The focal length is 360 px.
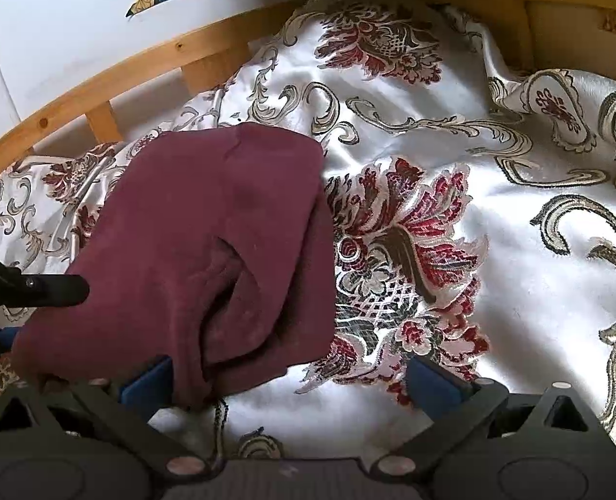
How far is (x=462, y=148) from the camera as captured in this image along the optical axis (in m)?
0.228

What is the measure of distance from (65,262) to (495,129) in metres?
0.436

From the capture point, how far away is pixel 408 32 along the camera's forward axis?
1.112ft

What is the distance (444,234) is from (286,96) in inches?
10.74

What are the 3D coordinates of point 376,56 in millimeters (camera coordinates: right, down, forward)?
(73, -203, 335)

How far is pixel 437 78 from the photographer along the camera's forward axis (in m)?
0.309

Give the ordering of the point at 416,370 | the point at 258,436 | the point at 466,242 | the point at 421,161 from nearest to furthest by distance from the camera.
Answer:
the point at 416,370
the point at 258,436
the point at 466,242
the point at 421,161

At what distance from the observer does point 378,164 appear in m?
0.217

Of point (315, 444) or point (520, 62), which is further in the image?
point (520, 62)

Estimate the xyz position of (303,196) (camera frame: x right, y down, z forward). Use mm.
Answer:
(-3, -35, 235)

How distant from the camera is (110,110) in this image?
1.698ft

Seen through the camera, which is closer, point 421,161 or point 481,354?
point 481,354

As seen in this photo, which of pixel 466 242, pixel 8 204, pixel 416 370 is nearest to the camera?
pixel 416 370

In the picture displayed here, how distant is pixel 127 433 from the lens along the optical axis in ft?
0.202

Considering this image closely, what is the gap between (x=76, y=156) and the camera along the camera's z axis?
55.3cm

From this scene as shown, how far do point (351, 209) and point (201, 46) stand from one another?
0.458 meters

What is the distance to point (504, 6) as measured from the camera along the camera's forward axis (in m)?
0.277

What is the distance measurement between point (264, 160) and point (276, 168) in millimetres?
14

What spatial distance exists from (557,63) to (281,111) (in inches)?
11.90

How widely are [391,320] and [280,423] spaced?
0.073 metres

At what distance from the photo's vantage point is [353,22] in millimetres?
365

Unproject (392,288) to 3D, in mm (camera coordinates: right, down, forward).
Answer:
(44, 20, 185)

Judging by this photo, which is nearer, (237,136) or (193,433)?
(193,433)
